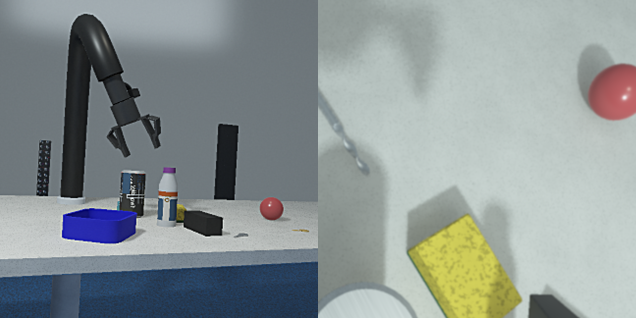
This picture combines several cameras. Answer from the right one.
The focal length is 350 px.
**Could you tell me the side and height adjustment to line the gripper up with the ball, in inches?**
Shift it 8.9 inches right and 5.5 inches up.

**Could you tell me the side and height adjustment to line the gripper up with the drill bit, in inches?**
Shift it 3.1 inches left and 3.7 inches up.

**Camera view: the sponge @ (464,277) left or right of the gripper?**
My answer: right.

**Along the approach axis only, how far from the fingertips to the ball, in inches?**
About 10.7 inches, forward only.

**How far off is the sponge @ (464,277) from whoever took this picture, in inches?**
Estimated at 11.9 inches.

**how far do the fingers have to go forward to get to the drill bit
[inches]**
Approximately 8.1 inches.

